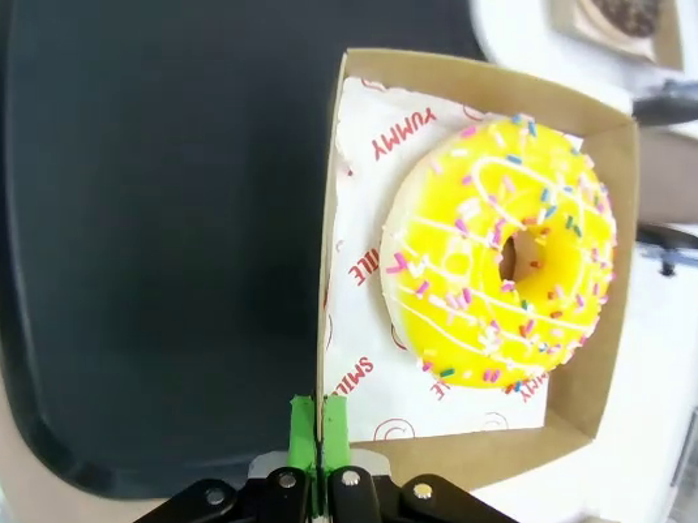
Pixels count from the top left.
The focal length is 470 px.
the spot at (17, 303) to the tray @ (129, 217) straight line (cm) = 7.7
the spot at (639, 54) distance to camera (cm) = 27.4
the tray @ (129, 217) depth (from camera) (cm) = 21.4
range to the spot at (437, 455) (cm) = 15.9
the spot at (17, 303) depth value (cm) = 20.0
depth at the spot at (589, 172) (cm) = 13.6
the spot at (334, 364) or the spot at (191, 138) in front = spot at (334, 364)
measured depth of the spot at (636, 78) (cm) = 28.0
